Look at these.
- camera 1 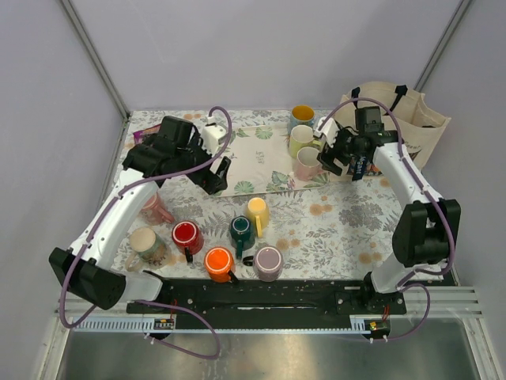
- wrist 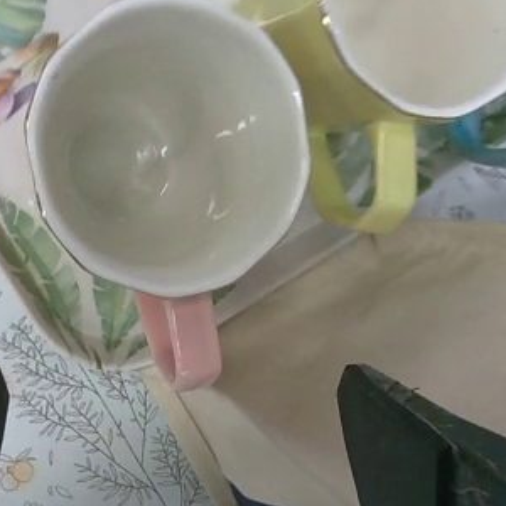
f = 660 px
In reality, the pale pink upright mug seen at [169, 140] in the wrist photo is 3.2 inches wide.
